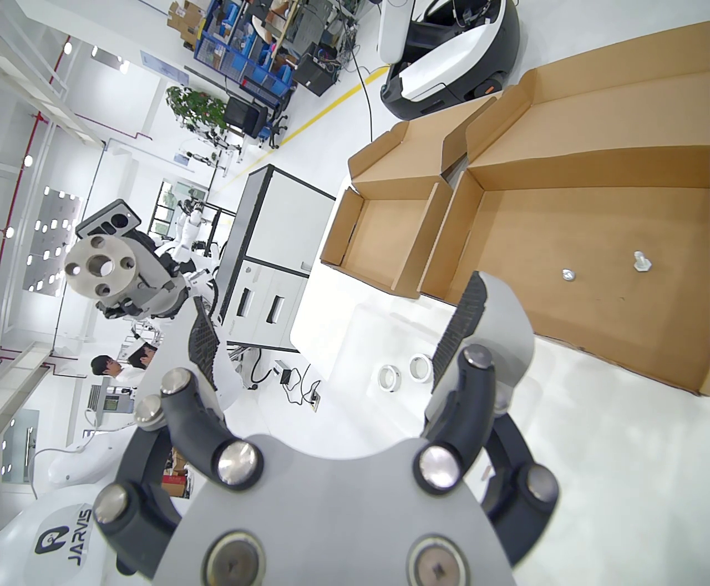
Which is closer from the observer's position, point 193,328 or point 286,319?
point 193,328

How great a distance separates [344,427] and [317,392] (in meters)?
0.404

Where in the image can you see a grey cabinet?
[271, 266]

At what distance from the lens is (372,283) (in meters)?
0.556

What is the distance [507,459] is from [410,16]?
168.9 centimetres

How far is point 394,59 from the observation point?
1375 mm

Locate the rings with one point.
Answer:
[391,377]

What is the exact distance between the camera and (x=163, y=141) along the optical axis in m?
5.215

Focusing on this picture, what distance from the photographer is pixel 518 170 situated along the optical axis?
1.185ft

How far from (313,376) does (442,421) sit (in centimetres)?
217.7

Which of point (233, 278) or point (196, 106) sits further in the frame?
point (196, 106)

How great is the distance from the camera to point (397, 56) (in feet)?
4.440

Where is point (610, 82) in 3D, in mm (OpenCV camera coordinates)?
(410, -308, 346)

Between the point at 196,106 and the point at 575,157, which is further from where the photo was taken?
the point at 196,106

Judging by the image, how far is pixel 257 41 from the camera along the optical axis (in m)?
3.939

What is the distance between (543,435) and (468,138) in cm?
42.9

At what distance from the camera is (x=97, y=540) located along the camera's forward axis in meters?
0.254

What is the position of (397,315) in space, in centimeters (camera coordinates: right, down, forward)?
(11.3, 6.2, 54.6)

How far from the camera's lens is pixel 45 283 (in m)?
4.663
